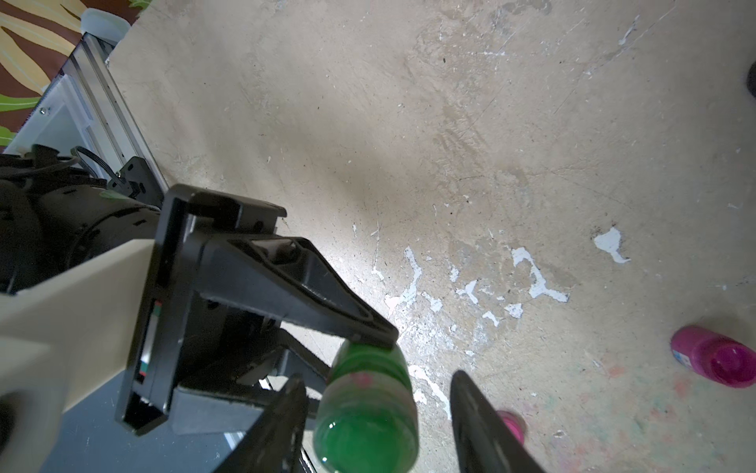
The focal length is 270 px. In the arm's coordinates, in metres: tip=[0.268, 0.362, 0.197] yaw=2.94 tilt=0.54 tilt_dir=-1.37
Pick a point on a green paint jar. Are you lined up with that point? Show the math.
Green paint jar: at (366, 422)
Spot straight below the gripper: (378, 387)
Offset right in the image ≈ 0.000 m
Offset up in the image ≈ -0.002 m
Image right, in the arm's axes = (cos(yaw), sin(yaw)) = (cos(2.94), sin(2.94)) = (-0.980, 0.200)
Image up, in the arm's axes = (-sin(yaw), cos(yaw)) = (-0.200, -0.980)
Move = offset right × image right + offset up × image up = 0.000 × (-0.980, 0.200) + (-0.002) × (-0.200, -0.980) = (0.000, 0.002) m
Target = tip + move = (0.268, 0.362) + (0.000, 0.002) = (0.268, 0.364) m
Distance to move = √(0.000² + 0.002²) = 0.002 m
Lined up (within 0.02 m)? 0.002 < 0.02, so yes
